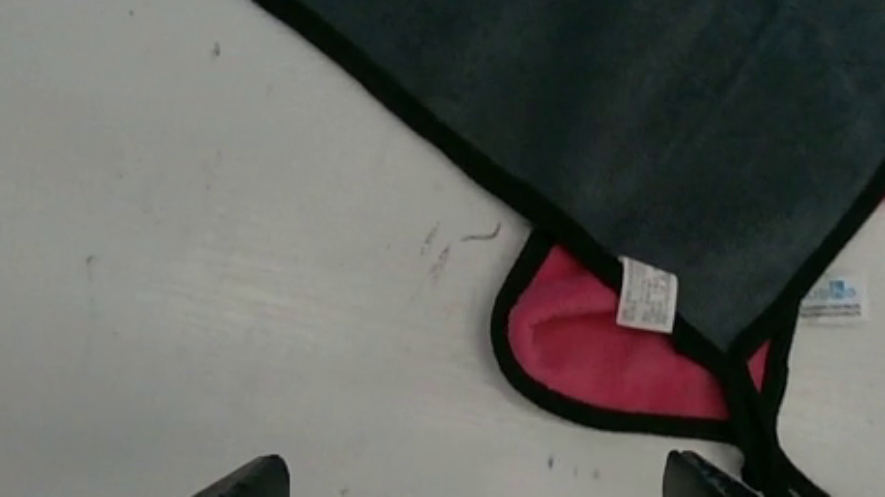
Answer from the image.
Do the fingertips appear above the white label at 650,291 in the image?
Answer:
No.
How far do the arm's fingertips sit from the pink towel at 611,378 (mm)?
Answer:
Distance is 142 millimeters.
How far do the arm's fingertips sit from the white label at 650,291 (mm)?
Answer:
Distance is 147 millimeters.
